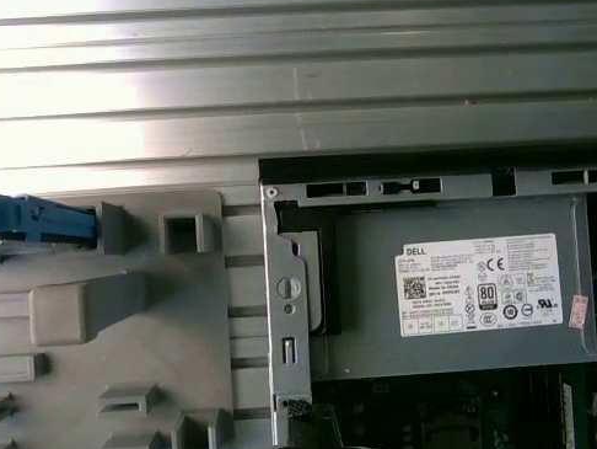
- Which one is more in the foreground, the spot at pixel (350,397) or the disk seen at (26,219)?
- The disk seen at (26,219).
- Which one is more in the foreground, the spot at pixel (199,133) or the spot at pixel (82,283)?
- The spot at pixel (82,283).
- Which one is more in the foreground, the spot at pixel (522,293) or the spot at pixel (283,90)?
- The spot at pixel (522,293).
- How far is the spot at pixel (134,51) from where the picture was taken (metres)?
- 0.384 meters.
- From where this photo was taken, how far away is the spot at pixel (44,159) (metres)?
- 0.376 meters.
